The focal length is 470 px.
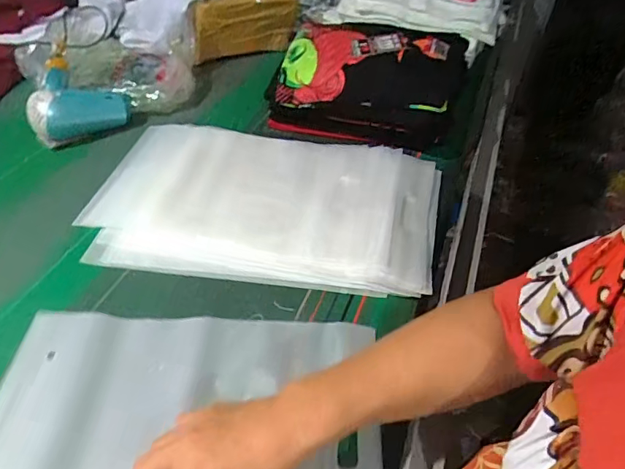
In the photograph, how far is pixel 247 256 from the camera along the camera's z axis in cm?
58.5

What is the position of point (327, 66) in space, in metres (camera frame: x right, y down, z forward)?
(0.023, -0.260, 0.732)

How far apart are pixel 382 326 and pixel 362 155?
28.4cm

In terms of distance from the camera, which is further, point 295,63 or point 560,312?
point 295,63

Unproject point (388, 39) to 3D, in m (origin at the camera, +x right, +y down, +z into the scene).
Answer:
(0.121, -0.308, 0.750)

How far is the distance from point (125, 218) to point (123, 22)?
60.5cm

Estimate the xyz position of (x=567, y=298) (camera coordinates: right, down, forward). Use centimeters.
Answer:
(17.0, 4.2, 31.4)

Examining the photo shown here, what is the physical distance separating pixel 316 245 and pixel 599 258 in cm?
34.0

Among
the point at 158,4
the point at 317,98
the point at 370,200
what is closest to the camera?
the point at 370,200

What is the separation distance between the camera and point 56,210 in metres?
0.783

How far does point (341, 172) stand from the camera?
27.93 inches

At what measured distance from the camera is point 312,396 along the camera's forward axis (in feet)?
1.180

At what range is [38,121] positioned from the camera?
70.0 centimetres

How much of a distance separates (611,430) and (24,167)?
80.5 cm

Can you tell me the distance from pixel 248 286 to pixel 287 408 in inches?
9.03

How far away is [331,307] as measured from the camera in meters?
0.563

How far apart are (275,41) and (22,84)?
0.488m

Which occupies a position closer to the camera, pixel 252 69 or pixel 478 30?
pixel 478 30

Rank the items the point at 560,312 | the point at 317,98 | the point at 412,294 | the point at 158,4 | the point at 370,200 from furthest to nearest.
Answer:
the point at 158,4
the point at 317,98
the point at 370,200
the point at 412,294
the point at 560,312

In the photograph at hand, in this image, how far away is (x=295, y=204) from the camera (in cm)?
64.9

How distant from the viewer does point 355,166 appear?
2.325 feet

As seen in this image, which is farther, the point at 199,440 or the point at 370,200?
the point at 370,200

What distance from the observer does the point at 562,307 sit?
0.317 meters
